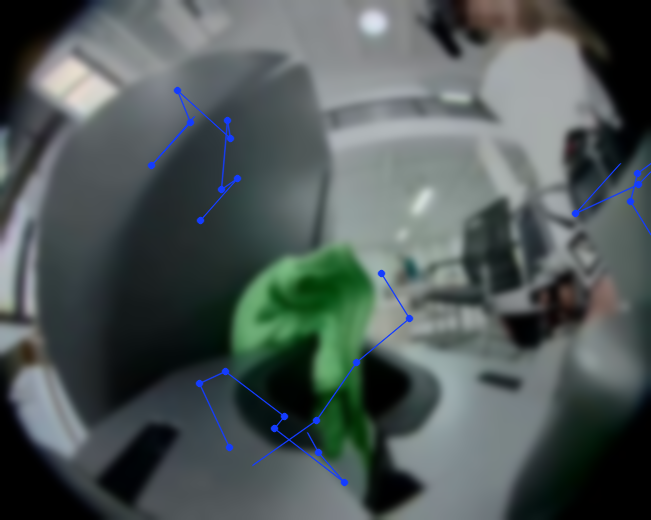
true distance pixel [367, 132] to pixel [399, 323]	2.44 metres.
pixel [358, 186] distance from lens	3.12 metres.
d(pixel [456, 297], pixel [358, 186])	3.05 metres.
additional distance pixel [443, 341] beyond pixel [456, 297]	0.31 metres.
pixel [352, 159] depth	2.37 metres.
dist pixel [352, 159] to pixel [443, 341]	2.83 metres.
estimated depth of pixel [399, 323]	1.06 metres.
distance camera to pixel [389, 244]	5.77 metres.
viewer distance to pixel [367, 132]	1.80 metres.
